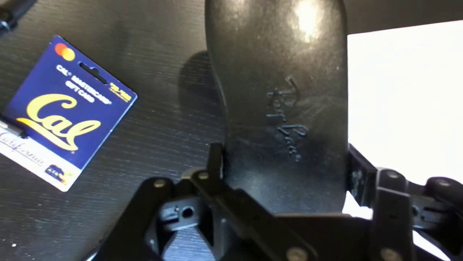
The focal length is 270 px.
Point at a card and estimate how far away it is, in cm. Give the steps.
Location: (68, 112)
Endpoints: (22, 166), (97, 64)
Span in the image = sqrt((97 - 22)^2 + (166 - 64)^2) = 127 px
Real span: about 13.5 cm
Distance from the camera = focal length * real span / span in the image = 270 * 13.5 / 127 = 28.7 cm
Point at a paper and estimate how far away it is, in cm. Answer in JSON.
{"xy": [405, 97], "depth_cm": 31.1}
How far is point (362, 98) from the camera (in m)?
0.31
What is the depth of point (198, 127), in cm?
29.2
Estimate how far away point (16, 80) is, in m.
0.26
